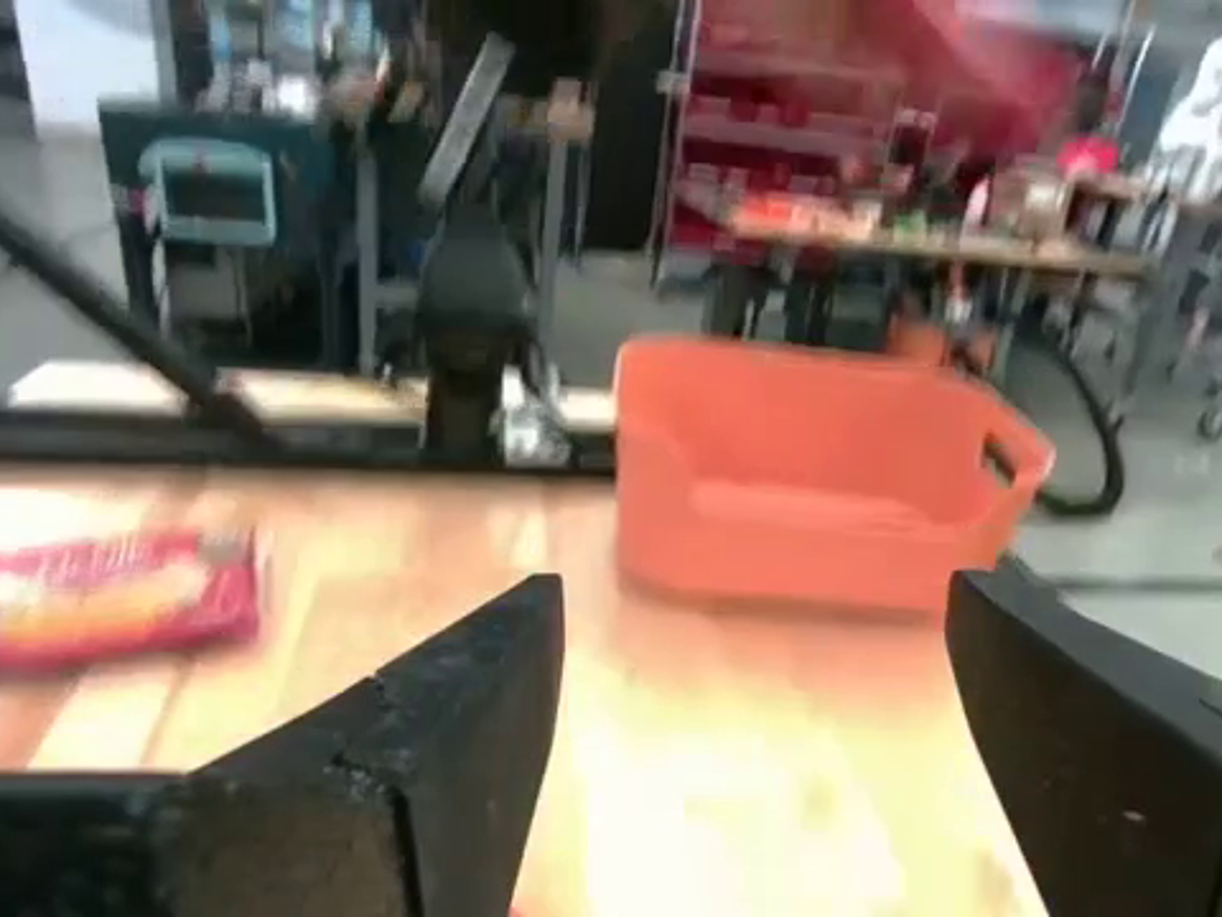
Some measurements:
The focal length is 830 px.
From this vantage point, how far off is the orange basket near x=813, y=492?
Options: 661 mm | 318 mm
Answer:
661 mm
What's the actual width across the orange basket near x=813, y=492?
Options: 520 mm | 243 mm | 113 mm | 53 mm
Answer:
243 mm
